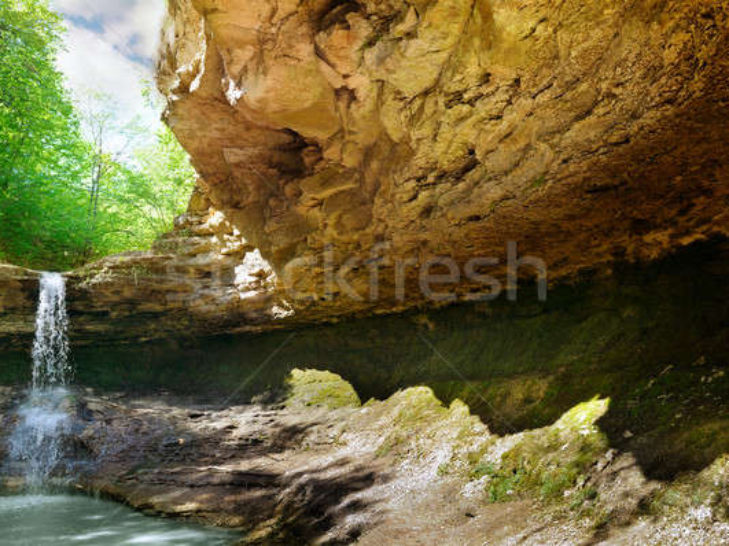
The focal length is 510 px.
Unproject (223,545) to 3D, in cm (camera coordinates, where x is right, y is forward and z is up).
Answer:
(-151, 542, -292)

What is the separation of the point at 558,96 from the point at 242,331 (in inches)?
402

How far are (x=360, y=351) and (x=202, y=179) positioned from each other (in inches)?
188

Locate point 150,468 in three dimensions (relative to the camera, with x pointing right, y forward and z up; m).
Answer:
(-3.44, 8.10, -3.14)

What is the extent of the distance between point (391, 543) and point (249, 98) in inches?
217

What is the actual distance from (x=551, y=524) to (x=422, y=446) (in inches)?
110

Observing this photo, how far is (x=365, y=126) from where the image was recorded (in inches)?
273

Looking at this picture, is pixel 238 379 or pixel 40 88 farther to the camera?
pixel 40 88

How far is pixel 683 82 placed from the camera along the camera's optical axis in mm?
4097

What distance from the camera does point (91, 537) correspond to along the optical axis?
5854mm

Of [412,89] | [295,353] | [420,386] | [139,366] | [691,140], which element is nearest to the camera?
[691,140]

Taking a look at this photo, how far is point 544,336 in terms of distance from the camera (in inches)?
288

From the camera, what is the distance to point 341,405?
9720mm

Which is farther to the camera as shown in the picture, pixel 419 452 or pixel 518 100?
pixel 419 452

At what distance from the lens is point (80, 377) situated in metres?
13.7

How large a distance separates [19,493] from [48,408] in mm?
2312

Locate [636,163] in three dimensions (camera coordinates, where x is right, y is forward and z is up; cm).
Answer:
(276, 521, 111)

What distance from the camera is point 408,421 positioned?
746 centimetres

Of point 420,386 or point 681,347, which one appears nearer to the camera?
point 681,347

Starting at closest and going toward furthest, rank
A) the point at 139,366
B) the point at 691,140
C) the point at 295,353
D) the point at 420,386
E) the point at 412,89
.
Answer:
the point at 691,140
the point at 412,89
the point at 420,386
the point at 295,353
the point at 139,366

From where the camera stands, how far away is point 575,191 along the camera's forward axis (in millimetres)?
5825

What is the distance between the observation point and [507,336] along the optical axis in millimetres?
7951

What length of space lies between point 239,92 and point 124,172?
14019 millimetres
